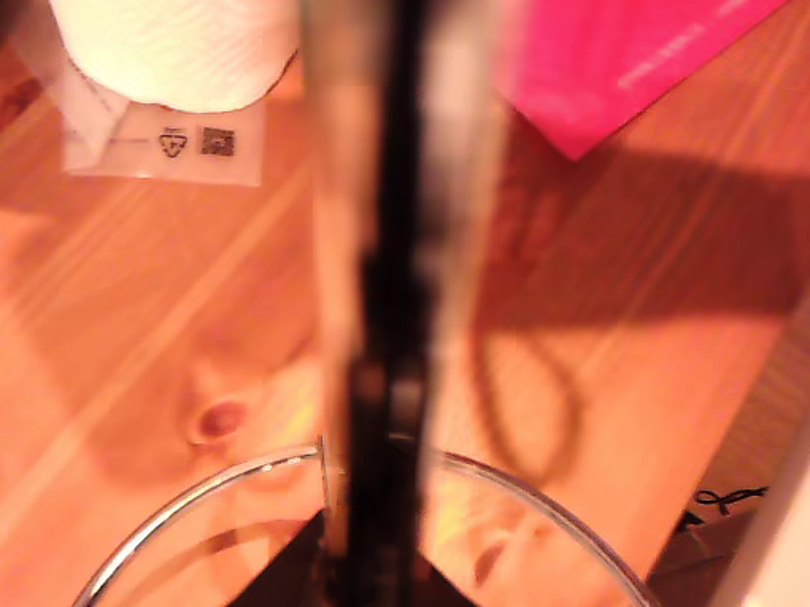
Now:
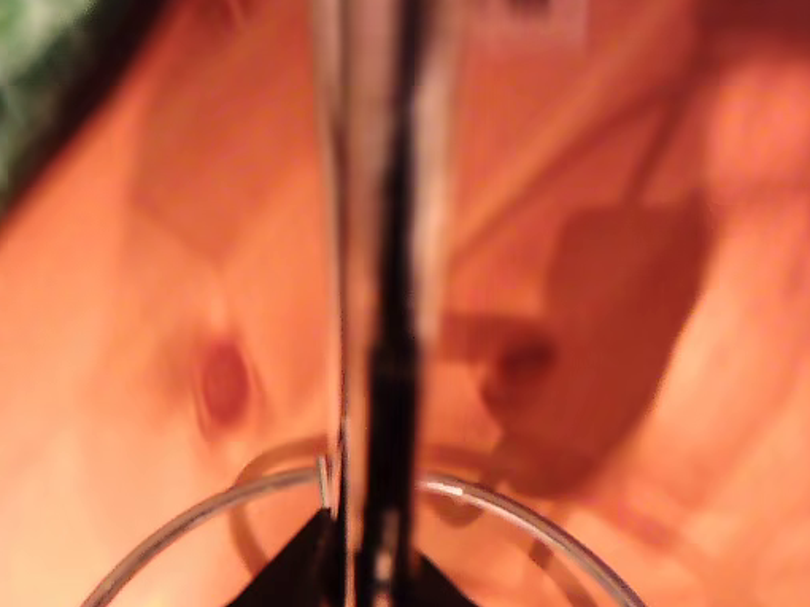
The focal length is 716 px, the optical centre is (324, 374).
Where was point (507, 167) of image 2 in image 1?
[205, 270]
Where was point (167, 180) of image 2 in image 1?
out of view
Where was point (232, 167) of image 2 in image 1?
out of view
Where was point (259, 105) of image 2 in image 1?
out of view
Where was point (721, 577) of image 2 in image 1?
hidden
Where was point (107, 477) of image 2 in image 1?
out of view
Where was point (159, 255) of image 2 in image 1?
out of view
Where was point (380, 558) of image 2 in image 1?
on the gripper
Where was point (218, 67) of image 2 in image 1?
out of view
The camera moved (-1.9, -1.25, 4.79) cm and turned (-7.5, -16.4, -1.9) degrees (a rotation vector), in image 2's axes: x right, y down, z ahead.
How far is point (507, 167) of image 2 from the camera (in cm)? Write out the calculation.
Match in image 1: (205, 270)
Lens distortion: small
Without the rotation = (205, 270) rotated by (7.5, 16.4, 1.9) degrees = (416, 172)
Parallax in x = 416 - 507 = -91 px
Pixels from centre = 416 - 324 = 92 px
Depth = (focal length * move right - pixels from centre * move ahead) / parallax = (716 * (-1.9) - 92 * 4.79) / (-91) = (-1360.4 - 440.68) / (-91) = -1801.08 / (-91) = 19.8 cm
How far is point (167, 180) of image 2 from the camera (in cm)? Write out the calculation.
Match in image 1: out of view, so can't triangulate
Depth by eye ≈ 22.2 cm
